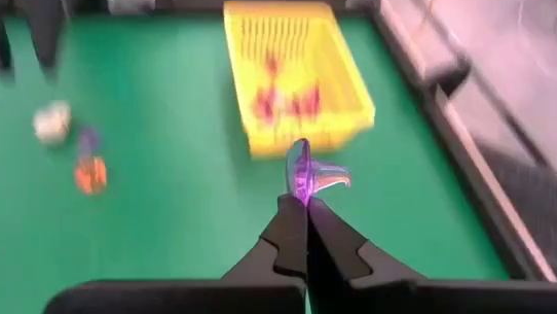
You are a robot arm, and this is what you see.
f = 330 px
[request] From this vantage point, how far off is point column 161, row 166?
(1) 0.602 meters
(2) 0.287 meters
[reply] (2) 0.287 meters
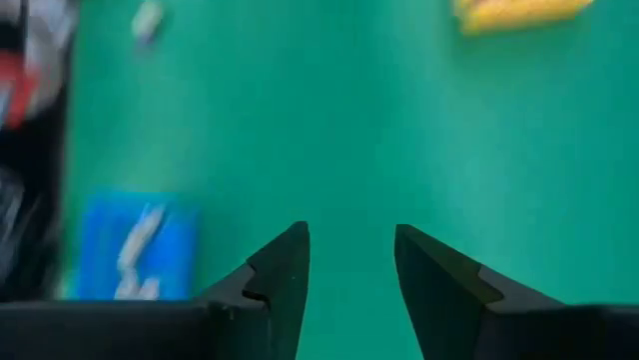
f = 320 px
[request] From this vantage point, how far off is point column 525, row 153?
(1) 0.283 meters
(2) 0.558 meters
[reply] (1) 0.283 meters
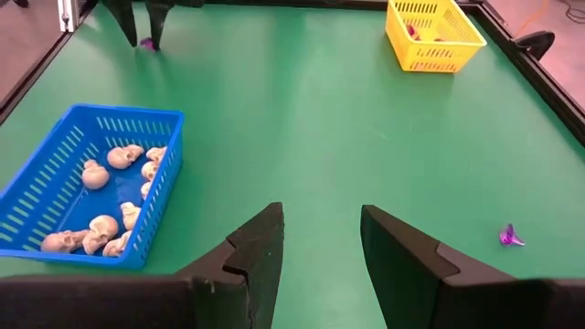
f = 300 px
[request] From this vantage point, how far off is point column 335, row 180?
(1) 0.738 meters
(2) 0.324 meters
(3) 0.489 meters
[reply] (2) 0.324 meters
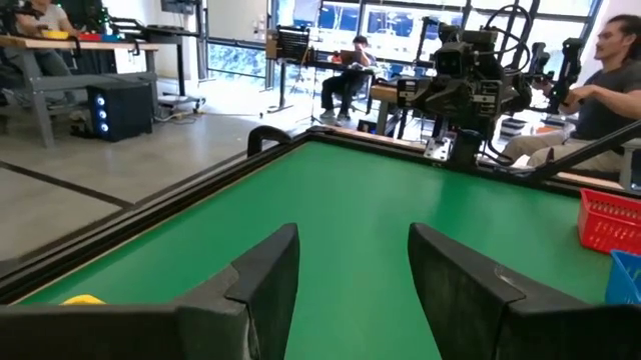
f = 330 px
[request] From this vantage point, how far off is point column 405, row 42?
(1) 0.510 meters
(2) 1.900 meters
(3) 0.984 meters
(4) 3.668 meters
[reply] (4) 3.668 meters
